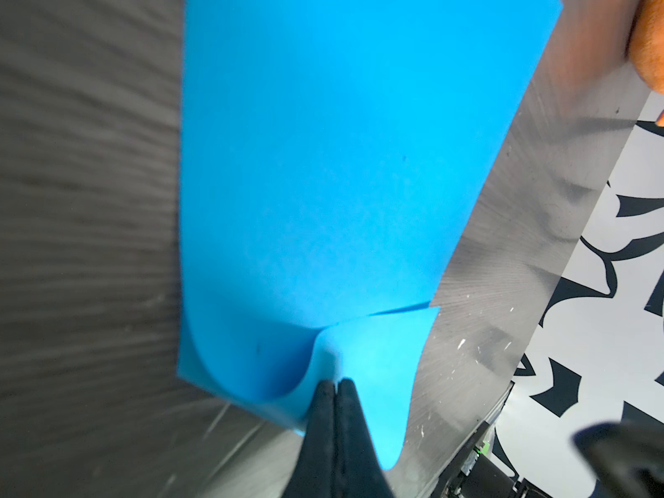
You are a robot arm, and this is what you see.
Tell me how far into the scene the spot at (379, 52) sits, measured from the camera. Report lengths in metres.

Approx. 0.059 m.

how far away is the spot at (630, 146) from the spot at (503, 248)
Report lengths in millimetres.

Approx. 647 mm.

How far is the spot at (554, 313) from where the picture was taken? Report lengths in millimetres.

Approx. 622 mm.

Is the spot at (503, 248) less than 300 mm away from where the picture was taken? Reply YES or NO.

YES.

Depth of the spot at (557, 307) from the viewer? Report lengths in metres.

Approx. 0.620 m.

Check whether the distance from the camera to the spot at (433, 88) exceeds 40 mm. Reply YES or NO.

YES.

